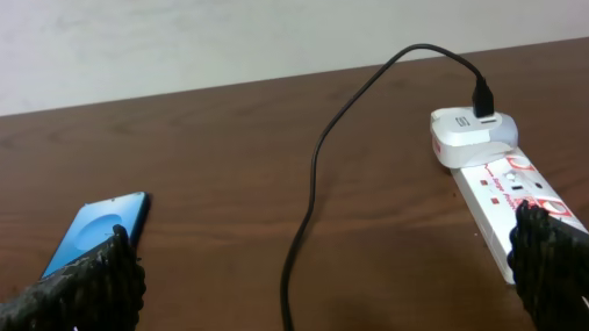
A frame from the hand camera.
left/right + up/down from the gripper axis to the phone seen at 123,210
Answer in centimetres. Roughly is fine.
left by 19 cm, then down by 17 cm
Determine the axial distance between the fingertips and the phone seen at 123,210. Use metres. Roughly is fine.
0.23 m
